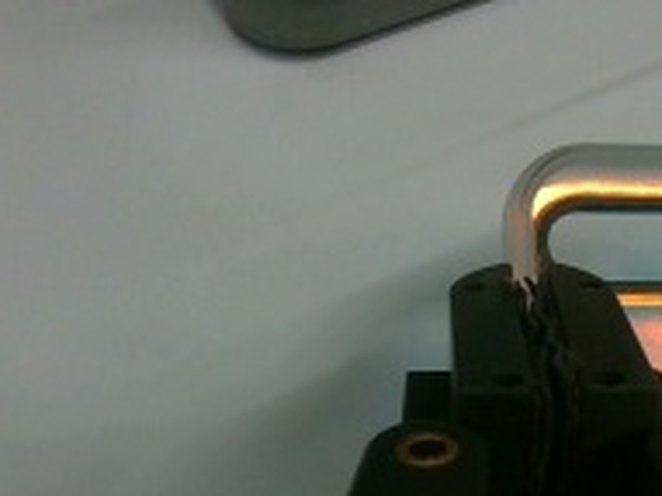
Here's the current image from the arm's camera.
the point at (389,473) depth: 7 cm
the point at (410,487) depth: 7 cm
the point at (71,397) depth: 15 cm
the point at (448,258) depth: 16 cm
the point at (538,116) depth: 18 cm
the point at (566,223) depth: 16 cm
